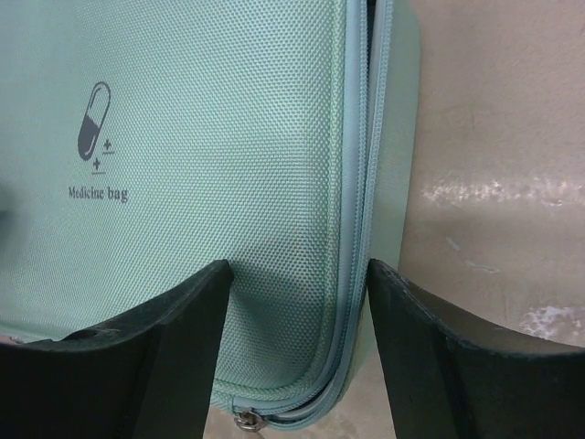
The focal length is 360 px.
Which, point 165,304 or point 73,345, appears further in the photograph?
point 165,304

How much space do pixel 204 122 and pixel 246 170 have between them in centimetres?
3.0

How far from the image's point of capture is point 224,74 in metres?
0.15

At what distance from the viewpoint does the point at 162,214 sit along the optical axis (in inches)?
6.40

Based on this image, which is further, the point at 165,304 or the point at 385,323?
the point at 385,323

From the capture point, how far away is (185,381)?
0.09 metres

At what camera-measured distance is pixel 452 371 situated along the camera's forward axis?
0.07 metres

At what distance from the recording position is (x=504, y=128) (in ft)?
0.62

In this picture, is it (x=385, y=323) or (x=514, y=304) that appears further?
(x=514, y=304)

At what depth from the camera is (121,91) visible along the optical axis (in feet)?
0.57

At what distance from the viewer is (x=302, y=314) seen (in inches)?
5.27

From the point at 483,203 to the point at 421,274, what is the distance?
5.2 centimetres

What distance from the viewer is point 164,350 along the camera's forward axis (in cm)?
8.0

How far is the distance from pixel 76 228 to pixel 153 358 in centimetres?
15.0

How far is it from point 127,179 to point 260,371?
10.9 centimetres

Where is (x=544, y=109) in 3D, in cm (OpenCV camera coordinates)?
(12.5, -5.9, 18.2)

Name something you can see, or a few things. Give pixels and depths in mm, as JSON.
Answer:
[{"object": "zip", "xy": [361, 229], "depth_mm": 133}]

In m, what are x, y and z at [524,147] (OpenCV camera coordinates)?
(0.117, -0.040, 0.186)
